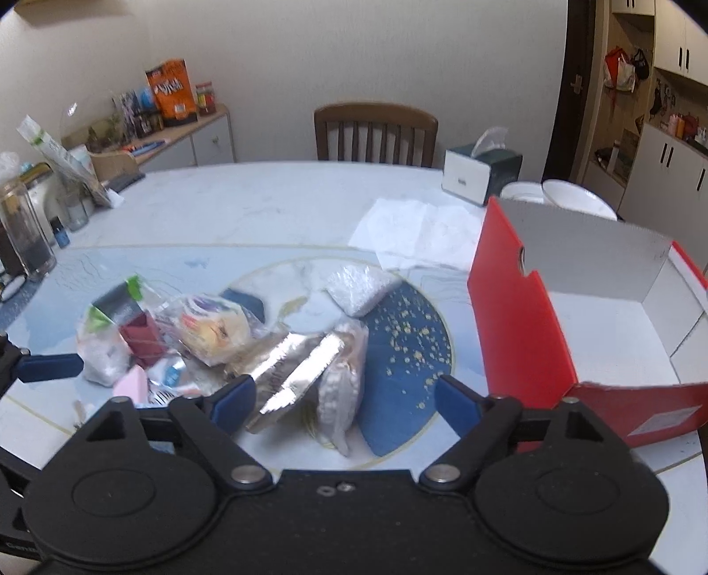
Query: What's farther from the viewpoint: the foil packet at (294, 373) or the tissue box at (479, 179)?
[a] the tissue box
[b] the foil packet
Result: [a]
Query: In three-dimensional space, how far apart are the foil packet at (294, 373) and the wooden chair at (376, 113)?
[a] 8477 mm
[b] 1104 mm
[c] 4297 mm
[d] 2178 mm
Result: [b]
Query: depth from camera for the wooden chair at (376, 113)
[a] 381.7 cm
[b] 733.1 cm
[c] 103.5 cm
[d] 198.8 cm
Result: [c]
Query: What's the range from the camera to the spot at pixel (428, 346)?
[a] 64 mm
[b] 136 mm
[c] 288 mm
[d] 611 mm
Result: [c]
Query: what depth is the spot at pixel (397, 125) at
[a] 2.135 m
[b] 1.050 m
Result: [b]
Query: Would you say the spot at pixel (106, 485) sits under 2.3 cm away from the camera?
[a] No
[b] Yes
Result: [a]
